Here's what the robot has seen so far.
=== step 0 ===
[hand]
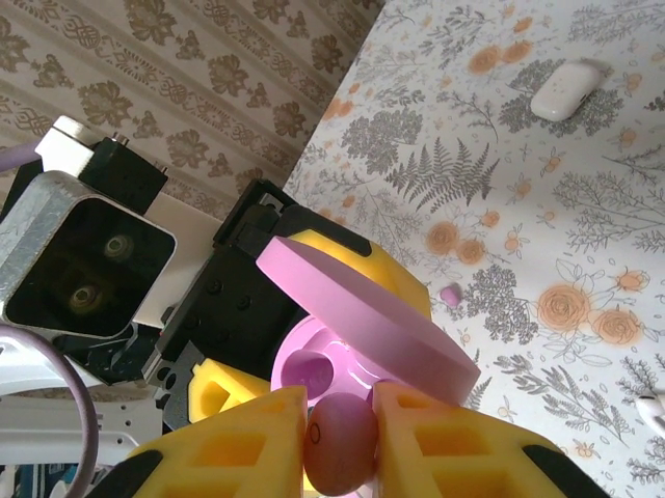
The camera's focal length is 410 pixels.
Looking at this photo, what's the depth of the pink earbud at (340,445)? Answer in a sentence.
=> It's about 3.1 inches away.
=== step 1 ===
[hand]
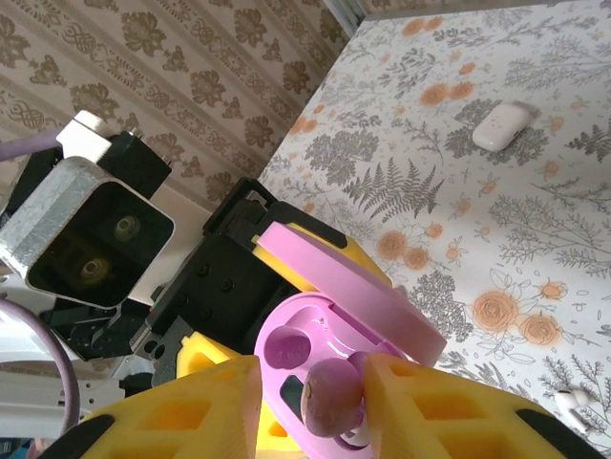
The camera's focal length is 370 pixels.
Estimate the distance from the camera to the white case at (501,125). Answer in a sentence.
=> It's 16.8 inches away.
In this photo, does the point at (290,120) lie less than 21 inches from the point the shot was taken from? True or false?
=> false
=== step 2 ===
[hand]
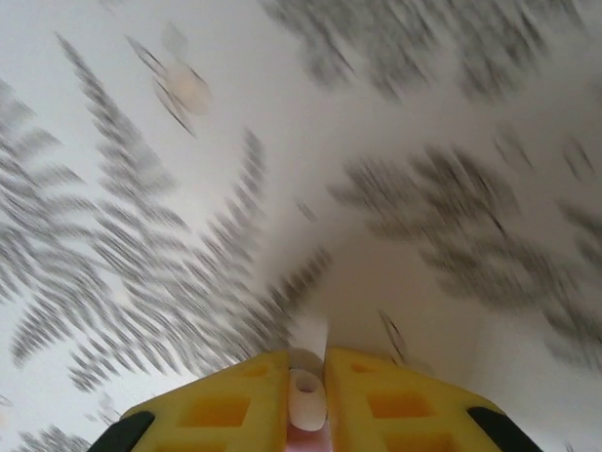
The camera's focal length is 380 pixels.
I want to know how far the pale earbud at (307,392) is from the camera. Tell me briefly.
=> Somewhere near 3.4 inches.
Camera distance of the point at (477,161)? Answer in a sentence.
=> The point at (477,161) sits about 2.7 inches away.
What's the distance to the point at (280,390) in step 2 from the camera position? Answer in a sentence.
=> It's about 2.9 inches away.
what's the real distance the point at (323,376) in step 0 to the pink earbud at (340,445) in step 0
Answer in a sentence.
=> The distance is about 1.6 inches.
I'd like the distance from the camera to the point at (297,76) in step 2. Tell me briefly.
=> Estimated at 2.7 inches.
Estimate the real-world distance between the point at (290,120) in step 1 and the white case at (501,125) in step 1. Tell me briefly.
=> ~19.3 inches
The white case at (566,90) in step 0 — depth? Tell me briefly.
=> Maybe 15.4 inches.
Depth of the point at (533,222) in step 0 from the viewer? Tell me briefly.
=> Looks like 15.4 inches.
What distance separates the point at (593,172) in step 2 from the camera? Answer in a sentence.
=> I'd say 2.5 inches.
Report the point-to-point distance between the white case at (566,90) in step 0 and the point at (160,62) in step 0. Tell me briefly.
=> 22.1 inches
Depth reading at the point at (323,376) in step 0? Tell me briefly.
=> Somewhere near 4.7 inches.
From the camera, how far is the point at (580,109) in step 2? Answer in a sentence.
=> I'd say 2.4 inches.
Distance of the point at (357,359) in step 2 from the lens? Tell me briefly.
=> 3.3 inches or so.
